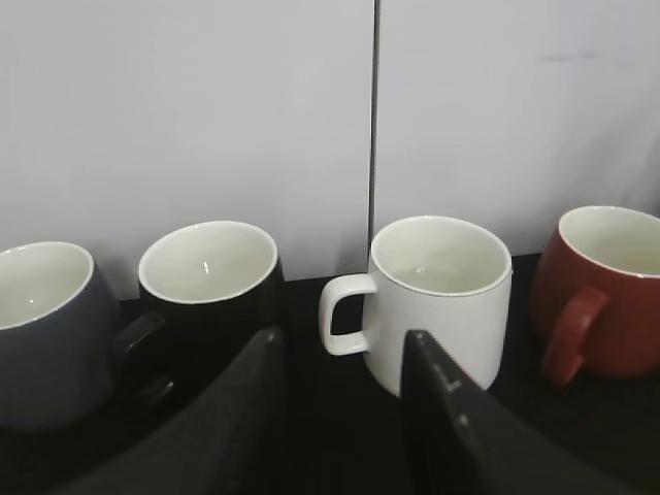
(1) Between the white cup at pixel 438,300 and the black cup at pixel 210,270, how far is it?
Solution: roughly 15.6 cm
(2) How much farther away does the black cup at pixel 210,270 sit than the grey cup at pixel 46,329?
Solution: roughly 7.7 cm
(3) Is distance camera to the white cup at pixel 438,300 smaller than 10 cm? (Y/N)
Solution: N
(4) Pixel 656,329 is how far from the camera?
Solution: roughly 28.7 cm
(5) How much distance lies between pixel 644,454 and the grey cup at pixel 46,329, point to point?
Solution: roughly 31.5 cm
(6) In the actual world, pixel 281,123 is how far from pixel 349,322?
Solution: roughly 14.6 cm
